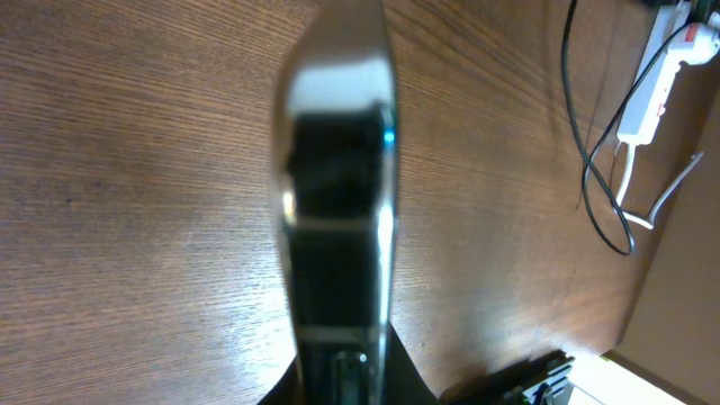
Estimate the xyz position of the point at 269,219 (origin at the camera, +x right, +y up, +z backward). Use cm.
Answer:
(-5.2, -0.9, -20.7)

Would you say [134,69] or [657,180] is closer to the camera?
[134,69]

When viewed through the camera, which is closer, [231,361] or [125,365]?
[125,365]

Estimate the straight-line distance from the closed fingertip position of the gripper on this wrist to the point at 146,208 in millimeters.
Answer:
126

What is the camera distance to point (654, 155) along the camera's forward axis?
22.74 inches

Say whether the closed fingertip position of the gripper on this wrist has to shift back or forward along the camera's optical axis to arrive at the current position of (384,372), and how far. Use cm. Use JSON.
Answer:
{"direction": "back", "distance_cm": 3.1}

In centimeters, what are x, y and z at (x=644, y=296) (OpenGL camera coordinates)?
(59.5, -19.6, -75.9)

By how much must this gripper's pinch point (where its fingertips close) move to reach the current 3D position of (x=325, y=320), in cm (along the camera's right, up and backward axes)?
(-0.5, 1.5, 3.7)

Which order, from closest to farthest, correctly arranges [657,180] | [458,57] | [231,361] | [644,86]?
1. [231,361]
2. [458,57]
3. [644,86]
4. [657,180]

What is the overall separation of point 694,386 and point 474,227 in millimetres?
732

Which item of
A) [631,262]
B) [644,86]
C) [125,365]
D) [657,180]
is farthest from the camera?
[631,262]

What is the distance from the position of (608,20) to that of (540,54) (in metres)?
0.127

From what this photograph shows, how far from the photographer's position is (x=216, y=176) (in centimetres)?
18.3

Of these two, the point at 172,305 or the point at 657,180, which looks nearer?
the point at 172,305

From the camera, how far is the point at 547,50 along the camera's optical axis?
1.067 ft

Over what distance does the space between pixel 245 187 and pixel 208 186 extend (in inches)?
0.74

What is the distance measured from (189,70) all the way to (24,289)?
0.376 feet

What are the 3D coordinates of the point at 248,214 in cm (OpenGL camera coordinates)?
(-6.1, -0.6, -19.8)

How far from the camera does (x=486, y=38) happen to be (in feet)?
0.899

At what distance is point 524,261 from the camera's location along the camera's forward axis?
408 millimetres

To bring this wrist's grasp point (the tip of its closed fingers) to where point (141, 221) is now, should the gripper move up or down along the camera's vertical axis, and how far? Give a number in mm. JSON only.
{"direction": "up", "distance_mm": 25}

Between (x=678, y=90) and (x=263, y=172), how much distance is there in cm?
68.1

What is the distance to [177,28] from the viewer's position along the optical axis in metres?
0.156

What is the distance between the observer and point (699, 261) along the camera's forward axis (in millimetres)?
693

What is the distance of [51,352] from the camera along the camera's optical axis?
16.0 cm

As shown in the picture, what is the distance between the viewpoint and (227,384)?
0.719 feet

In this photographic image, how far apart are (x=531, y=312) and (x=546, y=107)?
0.256 m
